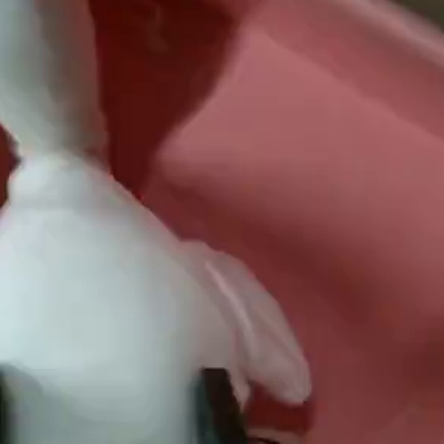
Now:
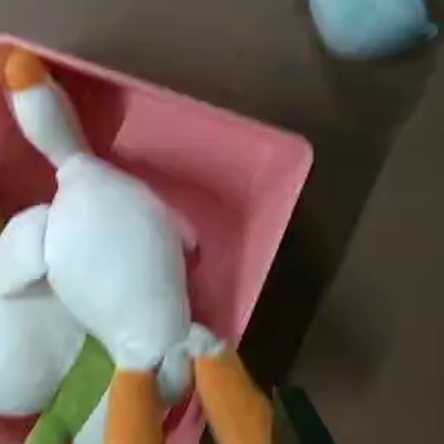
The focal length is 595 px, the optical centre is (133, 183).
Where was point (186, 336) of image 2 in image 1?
out of view
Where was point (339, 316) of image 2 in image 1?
out of view
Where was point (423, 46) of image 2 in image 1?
out of view
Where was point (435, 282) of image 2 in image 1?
out of view
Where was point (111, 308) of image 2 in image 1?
out of view
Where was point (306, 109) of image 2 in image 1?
out of view
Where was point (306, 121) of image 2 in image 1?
out of view
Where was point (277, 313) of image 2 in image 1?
out of view
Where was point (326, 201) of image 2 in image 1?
out of view
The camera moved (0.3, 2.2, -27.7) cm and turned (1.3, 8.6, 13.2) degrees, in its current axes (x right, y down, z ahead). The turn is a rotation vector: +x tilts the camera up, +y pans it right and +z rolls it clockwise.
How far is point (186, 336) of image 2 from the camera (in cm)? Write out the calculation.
In image 1: out of view, so can't triangulate
Depth by eye ≈ 42.0 cm
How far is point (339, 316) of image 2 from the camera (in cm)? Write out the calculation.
In image 1: out of view, so can't triangulate
Depth by eye ≈ 53.3 cm
